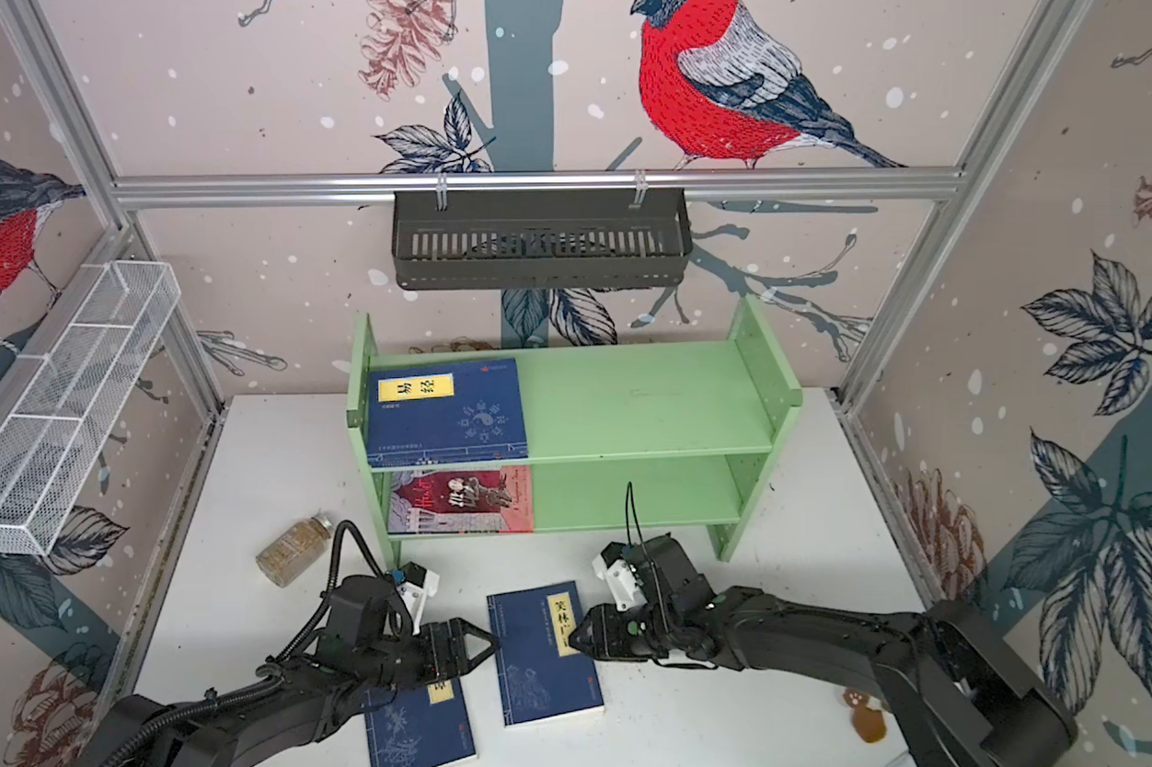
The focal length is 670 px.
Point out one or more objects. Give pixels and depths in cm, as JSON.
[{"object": "red pink Hamlet book", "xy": [439, 500], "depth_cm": 92.5}, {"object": "glass spice jar", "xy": [282, 560], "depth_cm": 95.9}, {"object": "green wooden two-tier shelf", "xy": [612, 447], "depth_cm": 79.0}]
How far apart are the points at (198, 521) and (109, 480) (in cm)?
14.7
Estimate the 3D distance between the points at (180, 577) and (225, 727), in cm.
58.4
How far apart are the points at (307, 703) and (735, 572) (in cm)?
66.1
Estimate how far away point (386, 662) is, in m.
0.75
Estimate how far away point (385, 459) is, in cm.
76.8
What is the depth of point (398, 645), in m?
0.77
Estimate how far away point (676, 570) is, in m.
0.73
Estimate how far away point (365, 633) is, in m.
0.72
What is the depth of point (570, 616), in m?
0.93
